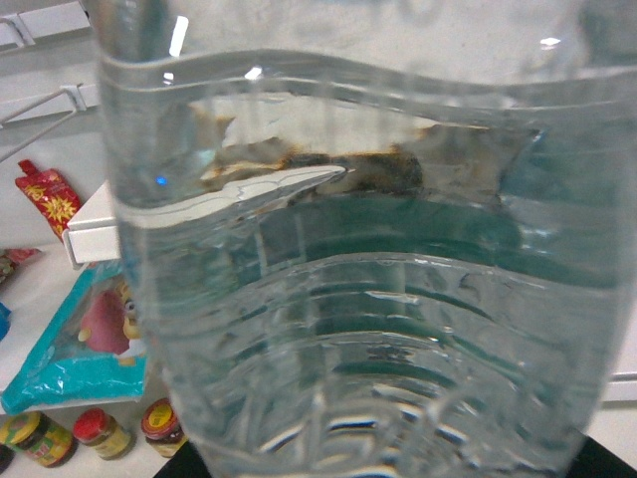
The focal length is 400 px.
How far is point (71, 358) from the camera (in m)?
0.496
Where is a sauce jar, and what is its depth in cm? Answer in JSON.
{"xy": [98, 430], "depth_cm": 68.8}
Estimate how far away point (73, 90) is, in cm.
57.8
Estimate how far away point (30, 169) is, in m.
0.688
